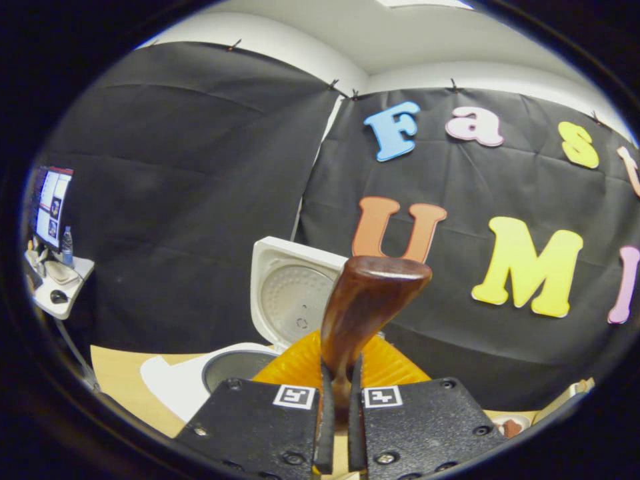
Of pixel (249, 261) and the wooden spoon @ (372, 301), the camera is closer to the wooden spoon @ (372, 301).
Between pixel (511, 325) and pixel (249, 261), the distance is 98 centimeters.
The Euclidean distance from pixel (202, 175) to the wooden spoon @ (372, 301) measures 84 centimeters.
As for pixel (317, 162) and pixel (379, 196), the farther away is pixel (317, 162).
